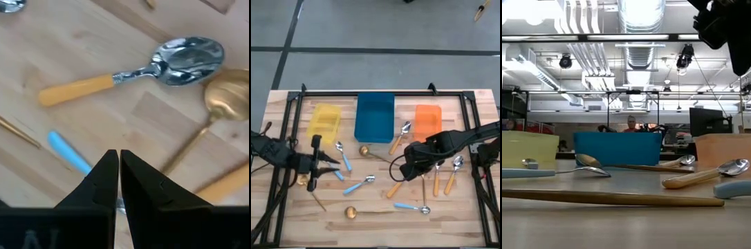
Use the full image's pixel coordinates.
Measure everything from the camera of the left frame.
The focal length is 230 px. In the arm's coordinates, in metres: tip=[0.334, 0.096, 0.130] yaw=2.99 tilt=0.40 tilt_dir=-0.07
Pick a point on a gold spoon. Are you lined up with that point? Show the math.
Gold spoon: at (234, 97)
Where the gripper would land: (164, 94)
Error right in the image ≈ 0.059 m
Error up in the image ≈ 0.007 m
Image right, in the arm's axes = (cos(yaw), sin(yaw)) = (cos(2.99), sin(2.99)) = (-0.989, 0.151)
Image up, in the arm's axes = (-sin(yaw), cos(yaw)) = (-0.151, -0.989)
Move = error right × image right + error up × image up = 0.059 × (-0.989, 0.151) + 0.007 × (-0.151, -0.989) = (-0.059, 0.002) m
New position = tip + move = (0.334, 0.096) + (-0.059, 0.002) = (0.275, 0.098) m
Length of the move = √((-0.059)² + 0.002²) = 0.059 m
Lined up (within 0.02 m)? 0.059 ≥ 0.02, so no
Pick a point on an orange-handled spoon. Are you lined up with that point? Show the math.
Orange-handled spoon: at (144, 69)
Where the gripper would land: (164, 94)
Error right in the image ≈ -0.020 m
Error up in the image ≈ 0.023 m
Image right, in the arm's axes = (cos(yaw), sin(yaw)) = (cos(2.99), sin(2.99)) = (-0.989, 0.151)
Image up, in the arm's axes = (-sin(yaw), cos(yaw)) = (-0.151, -0.989)
Move = error right × image right + error up × image up = -0.020 × (-0.989, 0.151) + 0.023 × (-0.151, -0.989) = (0.016, -0.026) m
New position = tip + move = (0.334, 0.096) + (0.016, -0.026) = (0.350, 0.070) m
Length of the move = √(0.016² + (-0.026)²) = 0.031 m
Lined up (within 0.02 m)? 0.031 ≥ 0.02, so no
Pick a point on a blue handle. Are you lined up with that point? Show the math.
Blue handle: at (68, 152)
Where the gripper would land: (164, 94)
Error right in the image ≈ -0.103 m
Error up in the image ≈ -0.079 m
Image right, in the arm's axes = (cos(yaw), sin(yaw)) = (cos(2.99), sin(2.99)) = (-0.989, 0.151)
Image up, in the arm's axes = (-sin(yaw), cos(yaw)) = (-0.151, -0.989)
Move = error right × image right + error up × image up = -0.103 × (-0.989, 0.151) + (-0.079) × (-0.151, -0.989) = (0.114, 0.063) m
New position = tip + move = (0.334, 0.096) + (0.114, 0.063) = (0.448, 0.159) m
Length of the move = √(0.114² + 0.063²) = 0.130 m
Lined up (within 0.02 m)? 0.130 ≥ 0.02, so no
